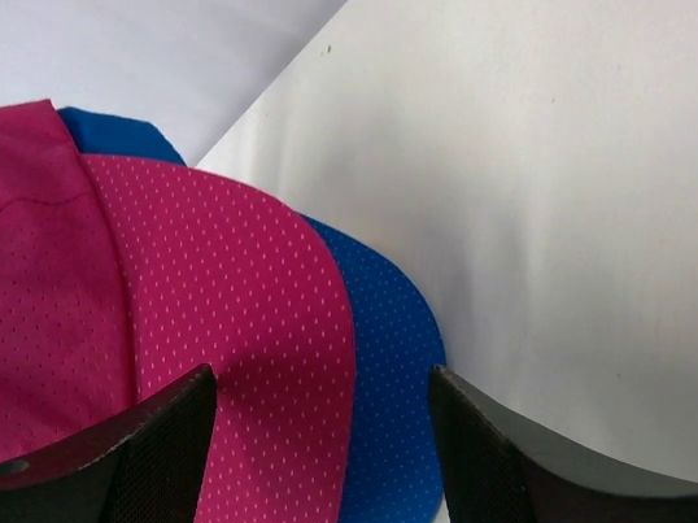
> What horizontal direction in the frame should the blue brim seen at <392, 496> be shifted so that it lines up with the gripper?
left
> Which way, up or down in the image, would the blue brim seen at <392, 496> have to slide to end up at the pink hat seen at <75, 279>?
up
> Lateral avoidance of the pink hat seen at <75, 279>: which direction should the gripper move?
right
